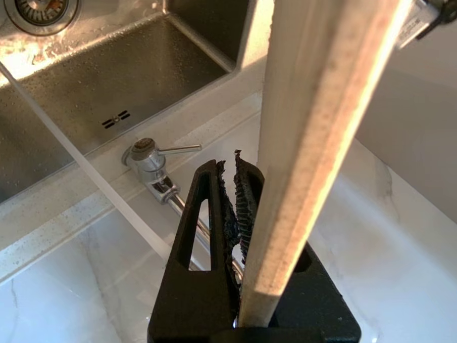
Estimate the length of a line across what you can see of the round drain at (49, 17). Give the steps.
Real span ~ 10.0 cm
Edge pixels: (9, 17), (72, 17)
Apparent span = 72 - 9 = 63 px
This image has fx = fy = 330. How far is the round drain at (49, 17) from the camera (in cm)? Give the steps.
Depth = focal length * real span / apparent span = 330 * 10.0 / 63 = 52.4 cm
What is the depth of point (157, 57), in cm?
63.7
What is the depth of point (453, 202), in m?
0.606
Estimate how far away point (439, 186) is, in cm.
61.5
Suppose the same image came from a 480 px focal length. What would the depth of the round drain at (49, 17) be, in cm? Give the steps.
Depth = focal length * real span / apparent span = 480 * 10.0 / 63 = 76.2 cm
